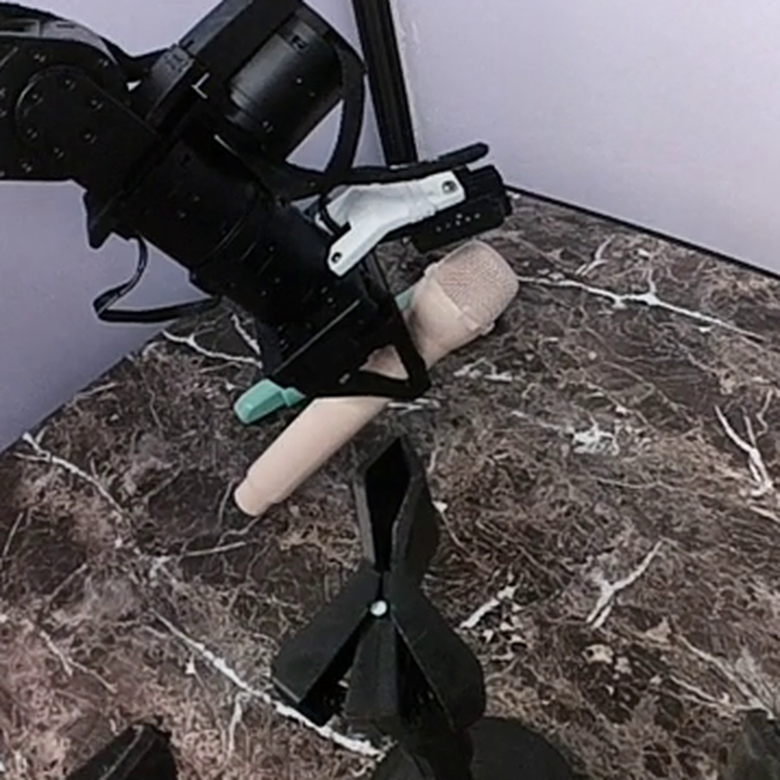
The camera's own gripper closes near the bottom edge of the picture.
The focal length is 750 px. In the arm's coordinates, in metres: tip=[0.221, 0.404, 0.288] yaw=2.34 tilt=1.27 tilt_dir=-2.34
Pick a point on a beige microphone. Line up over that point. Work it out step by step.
Beige microphone: pixel (460, 297)
Spot straight below the gripper: below the picture
Error right in the picture ≈ -0.011 m
Error up in the picture ≈ 0.295 m
Picture right, in the arm's axes = (cos(yaw), sin(yaw)) = (cos(2.34), sin(2.34)) = (-0.696, 0.718)
Picture up, in the arm's axes = (-sin(yaw), cos(yaw)) = (-0.718, -0.696)
Move = error right × picture right + error up × picture up = -0.011 × (-0.696, 0.718) + 0.295 × (-0.718, -0.696) = (-0.204, -0.213) m
Goal = tip + move = (0.221, 0.404) + (-0.204, -0.213) = (0.017, 0.191) m
Length of the move = √((-0.204)² + (-0.213)²) = 0.295 m
Lined up before the move (within 0.02 m)? 0.295 ≥ 0.02, so no
